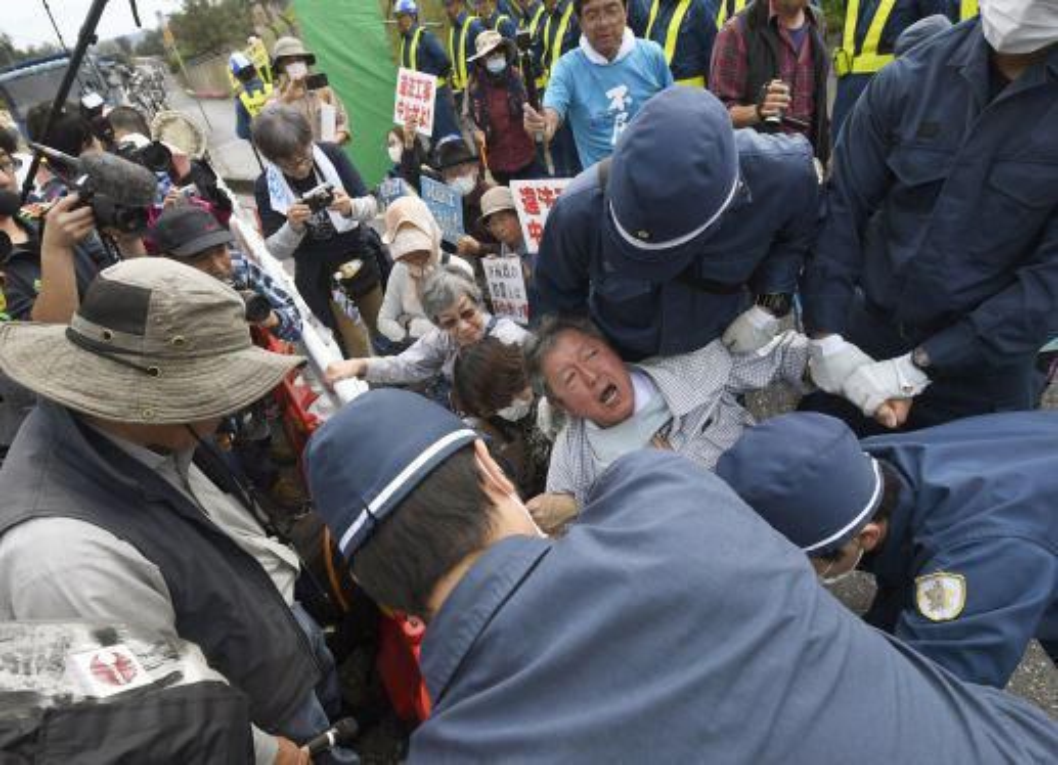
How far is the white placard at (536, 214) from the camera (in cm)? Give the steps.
Endpoints: (564, 178), (529, 254)
Real span: about 41.4 cm
Apparent span = sqrt((564 - 529)^2 + (254 - 178)^2) = 84 px
Focal length: about 660 px
Distance from the camera = focal length * real span / apparent span = 660 * 41.4 / 84 = 325.3 cm
